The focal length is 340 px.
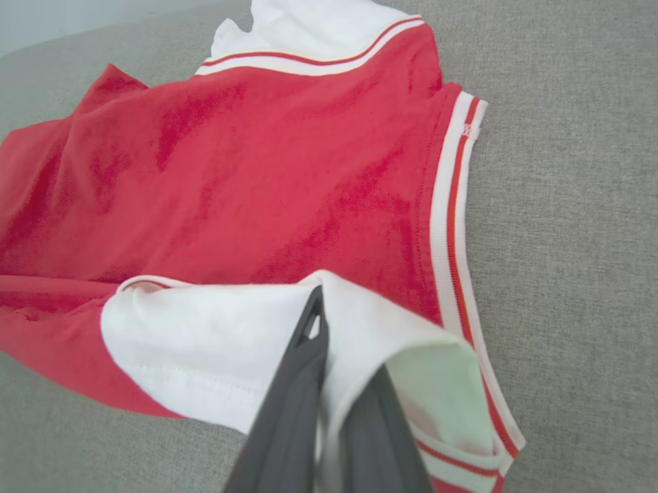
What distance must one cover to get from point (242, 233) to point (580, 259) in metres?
0.164

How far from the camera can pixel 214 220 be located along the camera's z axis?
19.6 centimetres

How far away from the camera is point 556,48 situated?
0.178 m

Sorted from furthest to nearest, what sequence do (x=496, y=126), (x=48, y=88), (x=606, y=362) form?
1. (x=48, y=88)
2. (x=496, y=126)
3. (x=606, y=362)

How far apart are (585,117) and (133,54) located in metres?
0.360

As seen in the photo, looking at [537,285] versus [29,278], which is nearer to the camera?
[537,285]

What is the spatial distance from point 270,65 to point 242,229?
0.362 ft

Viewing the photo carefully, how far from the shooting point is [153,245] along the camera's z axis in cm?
20.5

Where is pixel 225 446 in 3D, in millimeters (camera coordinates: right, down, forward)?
(-53, 102, 170)

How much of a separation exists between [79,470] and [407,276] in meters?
0.232

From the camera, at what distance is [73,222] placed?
9.19 inches

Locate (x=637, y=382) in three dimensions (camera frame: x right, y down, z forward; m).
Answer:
(0.123, 0.054, 0.128)

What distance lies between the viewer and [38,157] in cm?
25.0

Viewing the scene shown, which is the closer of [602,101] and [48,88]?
[602,101]

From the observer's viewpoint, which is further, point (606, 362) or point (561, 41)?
point (561, 41)

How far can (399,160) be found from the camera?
0.568 feet

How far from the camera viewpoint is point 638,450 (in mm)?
123

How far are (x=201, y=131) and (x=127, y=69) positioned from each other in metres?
0.159

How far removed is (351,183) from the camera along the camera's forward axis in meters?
0.173

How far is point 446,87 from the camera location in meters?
0.172

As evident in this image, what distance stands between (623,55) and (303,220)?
0.189 m

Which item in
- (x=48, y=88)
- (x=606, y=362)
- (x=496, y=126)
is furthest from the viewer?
(x=48, y=88)

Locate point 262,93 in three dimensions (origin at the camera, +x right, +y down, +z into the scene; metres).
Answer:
(-0.041, -0.095, 0.210)
